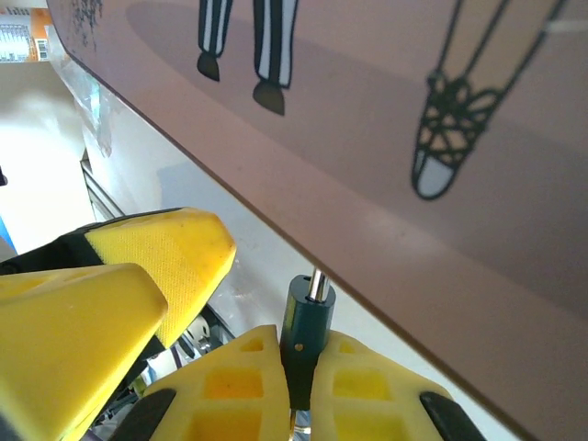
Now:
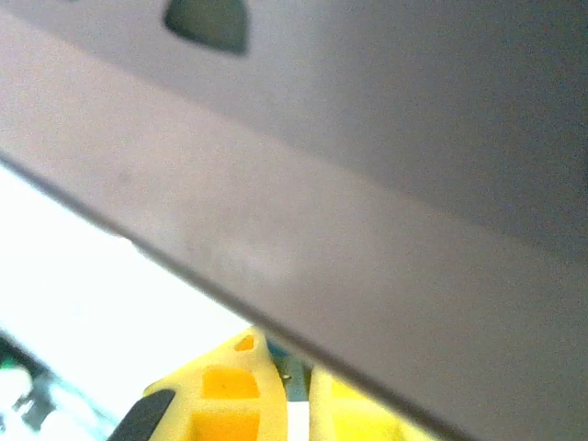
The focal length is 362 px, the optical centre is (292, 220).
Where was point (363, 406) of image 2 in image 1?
on the gripper
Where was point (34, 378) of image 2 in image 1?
[210, 326]
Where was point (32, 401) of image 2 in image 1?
[208, 342]
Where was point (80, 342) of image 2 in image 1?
[241, 307]
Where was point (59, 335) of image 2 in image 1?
[227, 299]
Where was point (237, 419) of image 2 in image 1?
on the gripper
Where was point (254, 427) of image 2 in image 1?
on the gripper
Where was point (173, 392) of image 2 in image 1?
on the gripper
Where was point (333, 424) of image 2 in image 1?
on the gripper
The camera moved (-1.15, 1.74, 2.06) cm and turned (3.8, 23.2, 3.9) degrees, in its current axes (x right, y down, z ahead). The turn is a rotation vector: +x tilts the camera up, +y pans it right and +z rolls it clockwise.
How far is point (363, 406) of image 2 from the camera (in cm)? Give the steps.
Same point in image 1: it moves with the camera, so can't triangulate
Estimated depth ≈ 5.9 cm
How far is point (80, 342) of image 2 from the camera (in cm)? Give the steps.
Same point in image 1: (241, 307)
Lens distortion: small
Corrected for the turn = (241, 307) rotated by (-3.8, -23.2, -3.9) degrees = (78, 358)
Disparity in y = 358 − 342 = 16 px
Pixels from centre = 358 − 220 = 138 px
Depth = (focal length × move down − pixels from centre × move ahead) ÷ disparity = (362 × 1.74 − 138 × 2.06) ÷ 16 = (629.88 − 284.28) ÷ 16 = 345.6 ÷ 16 = 21.6 cm
